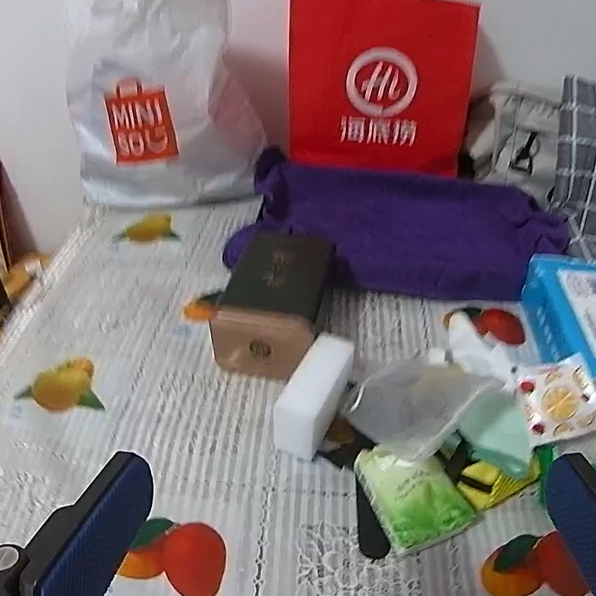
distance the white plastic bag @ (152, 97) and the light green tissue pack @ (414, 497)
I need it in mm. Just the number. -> 461
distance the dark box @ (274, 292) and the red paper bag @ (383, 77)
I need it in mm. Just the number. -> 330
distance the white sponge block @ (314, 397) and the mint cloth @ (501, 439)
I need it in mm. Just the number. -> 130
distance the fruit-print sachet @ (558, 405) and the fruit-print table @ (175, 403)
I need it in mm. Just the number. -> 292
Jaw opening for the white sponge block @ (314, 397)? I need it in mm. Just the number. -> 40
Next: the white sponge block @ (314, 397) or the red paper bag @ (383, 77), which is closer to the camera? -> white sponge block
